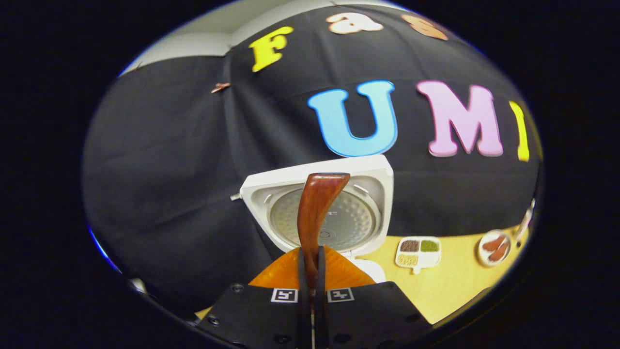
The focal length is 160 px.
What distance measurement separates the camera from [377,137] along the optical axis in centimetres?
47.8

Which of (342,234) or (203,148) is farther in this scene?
(203,148)

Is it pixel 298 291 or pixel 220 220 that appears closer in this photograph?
pixel 298 291

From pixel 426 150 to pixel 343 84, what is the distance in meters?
0.394

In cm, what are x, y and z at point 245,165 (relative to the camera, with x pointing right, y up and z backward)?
(-31.3, 7.2, -69.4)

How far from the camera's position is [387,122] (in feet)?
1.447

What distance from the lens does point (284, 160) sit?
644mm

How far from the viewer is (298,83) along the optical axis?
529mm

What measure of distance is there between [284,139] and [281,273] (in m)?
0.594

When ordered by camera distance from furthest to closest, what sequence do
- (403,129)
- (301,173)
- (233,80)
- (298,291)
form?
(233,80) > (403,129) > (301,173) > (298,291)

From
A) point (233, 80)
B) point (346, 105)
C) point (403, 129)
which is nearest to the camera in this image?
point (403, 129)

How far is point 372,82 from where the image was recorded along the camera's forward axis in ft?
1.313

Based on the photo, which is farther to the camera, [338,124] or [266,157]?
[266,157]

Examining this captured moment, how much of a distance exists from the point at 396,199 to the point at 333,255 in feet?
1.708

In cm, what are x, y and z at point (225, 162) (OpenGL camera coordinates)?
(-44.0, 9.2, -71.5)

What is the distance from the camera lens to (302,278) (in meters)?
0.079

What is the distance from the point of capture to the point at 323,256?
0.108m

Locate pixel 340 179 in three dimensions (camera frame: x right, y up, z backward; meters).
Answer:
(0.019, -0.001, -0.099)

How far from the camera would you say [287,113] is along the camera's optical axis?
578 mm

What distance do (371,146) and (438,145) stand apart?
0.251 m

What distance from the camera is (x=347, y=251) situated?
0.254 metres

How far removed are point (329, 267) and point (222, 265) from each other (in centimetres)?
105.3

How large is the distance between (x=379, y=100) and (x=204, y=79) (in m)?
0.955
